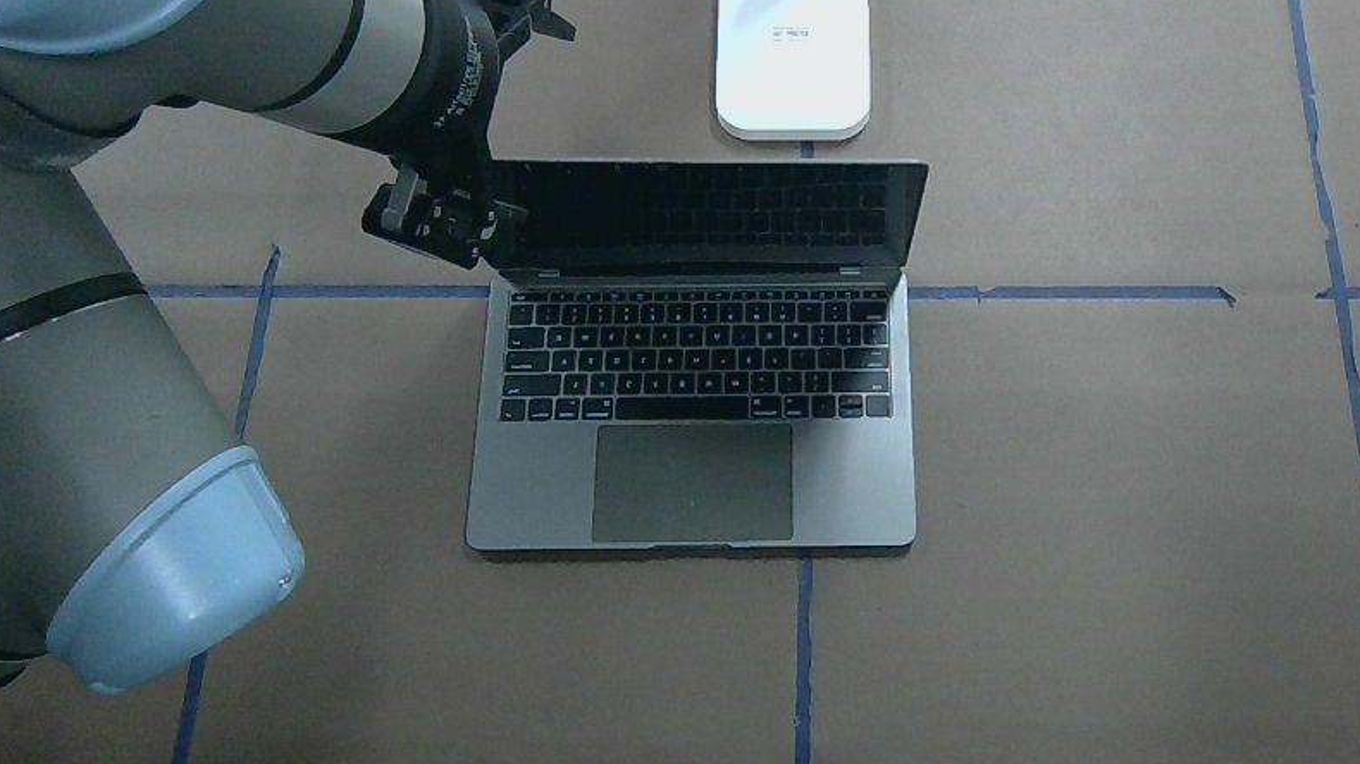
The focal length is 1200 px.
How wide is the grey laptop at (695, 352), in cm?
31.0
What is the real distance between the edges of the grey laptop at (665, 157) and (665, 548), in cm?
29.5
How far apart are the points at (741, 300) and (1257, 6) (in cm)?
49.9
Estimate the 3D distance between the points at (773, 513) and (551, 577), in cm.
15.8
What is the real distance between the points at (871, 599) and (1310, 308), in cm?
39.6
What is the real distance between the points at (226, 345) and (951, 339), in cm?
52.9
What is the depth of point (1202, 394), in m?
0.870
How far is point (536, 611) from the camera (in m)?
0.815
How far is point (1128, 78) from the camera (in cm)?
97.1
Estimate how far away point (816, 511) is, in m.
0.826
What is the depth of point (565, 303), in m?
0.886
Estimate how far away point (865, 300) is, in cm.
88.9
